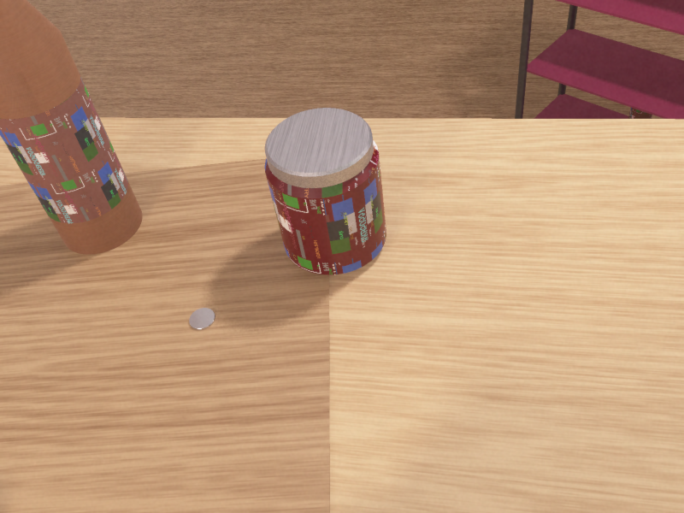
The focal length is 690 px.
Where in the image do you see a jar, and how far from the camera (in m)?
[327, 190], 0.504 m

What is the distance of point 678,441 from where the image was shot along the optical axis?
1.460ft

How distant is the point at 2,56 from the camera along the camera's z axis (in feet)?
1.589

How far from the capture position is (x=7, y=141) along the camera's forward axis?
21.25 inches

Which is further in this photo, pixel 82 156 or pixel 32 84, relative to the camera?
pixel 82 156

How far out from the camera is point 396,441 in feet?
1.535

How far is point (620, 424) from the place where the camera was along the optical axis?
458 mm

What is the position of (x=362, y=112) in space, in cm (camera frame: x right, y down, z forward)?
(6.6, -47.0, 224.7)

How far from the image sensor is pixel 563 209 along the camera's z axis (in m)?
0.597

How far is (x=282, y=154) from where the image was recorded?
512mm

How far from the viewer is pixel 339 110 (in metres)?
0.541

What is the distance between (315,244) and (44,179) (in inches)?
8.97

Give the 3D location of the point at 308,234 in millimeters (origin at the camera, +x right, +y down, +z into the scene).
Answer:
(-26, -17, 536)

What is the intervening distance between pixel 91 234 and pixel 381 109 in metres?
1.739

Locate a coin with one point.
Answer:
(202,318)

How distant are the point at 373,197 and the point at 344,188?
0.114 feet

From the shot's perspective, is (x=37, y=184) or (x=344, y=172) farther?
(x=37, y=184)

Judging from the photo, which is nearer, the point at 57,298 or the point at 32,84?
the point at 32,84

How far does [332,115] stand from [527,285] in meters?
0.203
